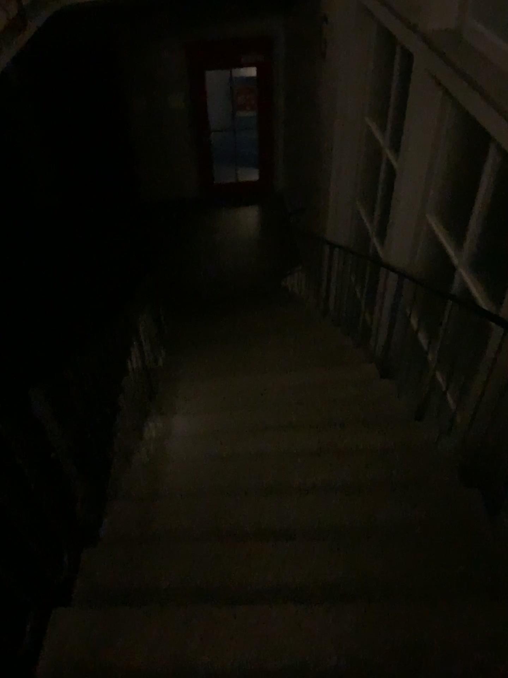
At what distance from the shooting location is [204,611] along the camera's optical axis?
1812mm

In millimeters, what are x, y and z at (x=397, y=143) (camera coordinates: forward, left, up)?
(4383, -1111, 1455)

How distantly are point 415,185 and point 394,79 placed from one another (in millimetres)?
969

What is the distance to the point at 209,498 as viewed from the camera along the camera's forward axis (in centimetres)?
253

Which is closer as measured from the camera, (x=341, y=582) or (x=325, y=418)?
(x=341, y=582)

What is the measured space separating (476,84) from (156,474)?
2.41 metres

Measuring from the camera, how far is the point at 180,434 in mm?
3268

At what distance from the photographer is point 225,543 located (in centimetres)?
220

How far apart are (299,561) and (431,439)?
1.19 meters

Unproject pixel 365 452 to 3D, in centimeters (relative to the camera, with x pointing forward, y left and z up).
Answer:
(291, -58, -62)

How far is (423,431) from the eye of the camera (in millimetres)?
3057

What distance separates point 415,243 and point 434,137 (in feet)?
2.34

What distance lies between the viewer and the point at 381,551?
2.14 metres

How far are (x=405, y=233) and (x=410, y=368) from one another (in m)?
1.13

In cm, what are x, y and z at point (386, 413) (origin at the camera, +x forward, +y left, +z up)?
(337, -79, -48)

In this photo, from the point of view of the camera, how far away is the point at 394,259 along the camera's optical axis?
4.20 meters

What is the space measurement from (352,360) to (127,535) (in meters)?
2.57

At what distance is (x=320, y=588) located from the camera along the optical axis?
1.96m

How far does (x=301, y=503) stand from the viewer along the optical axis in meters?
2.47
